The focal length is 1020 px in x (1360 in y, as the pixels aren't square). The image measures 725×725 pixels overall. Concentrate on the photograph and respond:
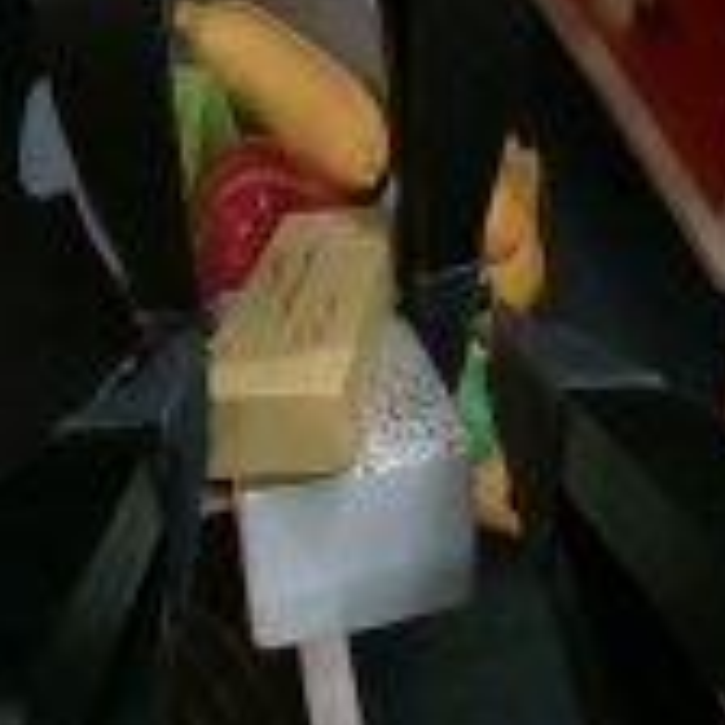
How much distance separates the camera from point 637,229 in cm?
37.3

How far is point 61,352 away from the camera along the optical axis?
0.36m

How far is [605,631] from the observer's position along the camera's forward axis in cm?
12.0

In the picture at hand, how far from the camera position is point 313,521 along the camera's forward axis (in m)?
0.15

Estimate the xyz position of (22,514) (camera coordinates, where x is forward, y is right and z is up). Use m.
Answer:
(0.096, -0.032, -0.011)

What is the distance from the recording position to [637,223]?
14.73 inches

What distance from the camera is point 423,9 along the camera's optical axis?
6.84 inches

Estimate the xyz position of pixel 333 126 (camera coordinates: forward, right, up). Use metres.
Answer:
(0.346, -0.010, 0.061)

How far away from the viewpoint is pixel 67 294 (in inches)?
14.55

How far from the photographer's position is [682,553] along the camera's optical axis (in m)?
0.10

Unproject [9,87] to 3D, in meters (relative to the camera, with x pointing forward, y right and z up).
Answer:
(0.406, -0.146, 0.085)

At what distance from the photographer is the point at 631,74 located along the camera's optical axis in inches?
14.53
